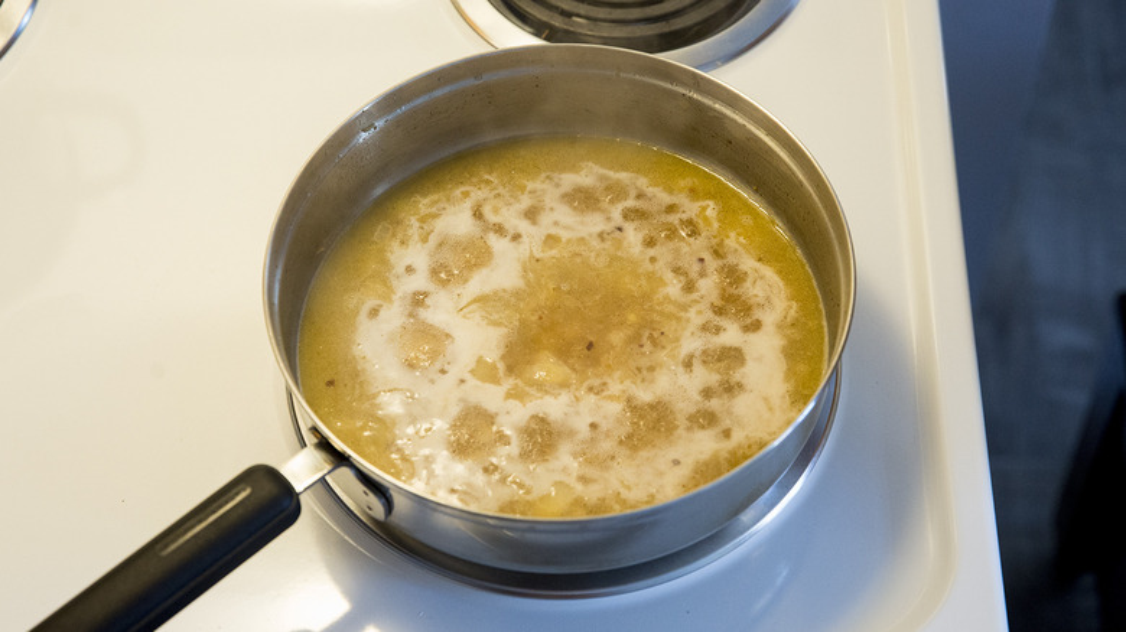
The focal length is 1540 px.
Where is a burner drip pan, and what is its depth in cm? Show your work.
Pixel: (560, 583)
Edges: (348, 540), (794, 492)
Span in the image = sqrt((794 - 348)^2 + (540 - 492)^2) = 449 px
True span ≈ 17.0 cm
Depth = focal length * true span / span in the image = 1540 * 17.0 / 449 = 58.3 cm
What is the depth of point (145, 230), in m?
0.648
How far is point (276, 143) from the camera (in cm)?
67.1
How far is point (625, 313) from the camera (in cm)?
62.6
